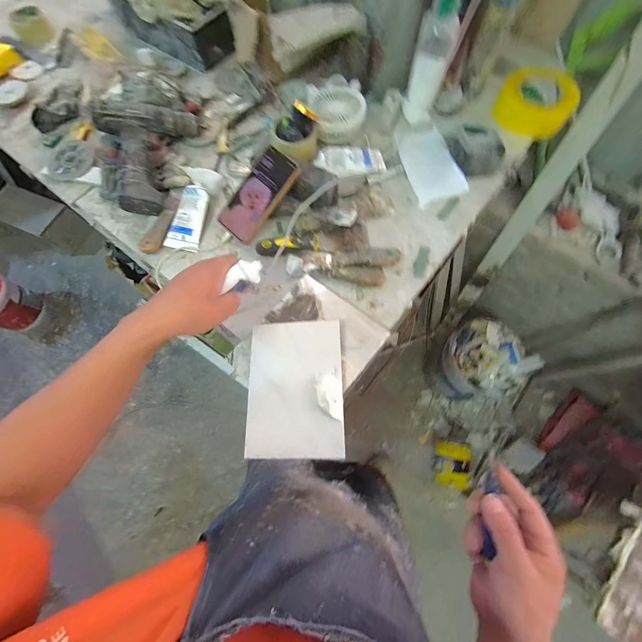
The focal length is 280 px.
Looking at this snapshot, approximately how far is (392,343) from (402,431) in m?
0.499

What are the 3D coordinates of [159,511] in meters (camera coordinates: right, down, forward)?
(-0.724, 0.853, 1.273)

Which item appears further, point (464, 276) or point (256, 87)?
point (464, 276)

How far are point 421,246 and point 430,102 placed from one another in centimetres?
33.0

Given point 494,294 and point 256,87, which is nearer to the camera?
point 256,87

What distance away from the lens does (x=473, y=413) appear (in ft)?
4.410

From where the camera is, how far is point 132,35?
76.2 cm

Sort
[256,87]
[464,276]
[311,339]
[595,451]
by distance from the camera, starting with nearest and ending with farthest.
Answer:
[311,339] → [256,87] → [464,276] → [595,451]

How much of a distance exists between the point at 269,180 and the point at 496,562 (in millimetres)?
582

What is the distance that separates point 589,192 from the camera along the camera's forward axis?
2.792 feet

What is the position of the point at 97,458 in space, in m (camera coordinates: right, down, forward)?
(-1.025, 0.632, 1.305)

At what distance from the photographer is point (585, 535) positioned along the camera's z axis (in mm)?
1203

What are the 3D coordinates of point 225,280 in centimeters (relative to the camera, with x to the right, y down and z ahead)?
(-12.0, -5.1, 35.8)

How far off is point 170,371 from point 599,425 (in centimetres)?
206.9

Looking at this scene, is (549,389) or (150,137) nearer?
(150,137)

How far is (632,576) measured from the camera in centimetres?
57.5

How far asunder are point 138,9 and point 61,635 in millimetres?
996

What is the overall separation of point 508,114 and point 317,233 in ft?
1.606

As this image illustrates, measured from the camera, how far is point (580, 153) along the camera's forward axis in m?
0.700

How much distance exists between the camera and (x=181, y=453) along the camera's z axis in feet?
4.410

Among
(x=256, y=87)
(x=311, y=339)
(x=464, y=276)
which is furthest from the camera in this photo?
(x=464, y=276)

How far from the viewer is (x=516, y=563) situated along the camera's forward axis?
0.861ft

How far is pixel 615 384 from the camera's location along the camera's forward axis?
104.0 cm
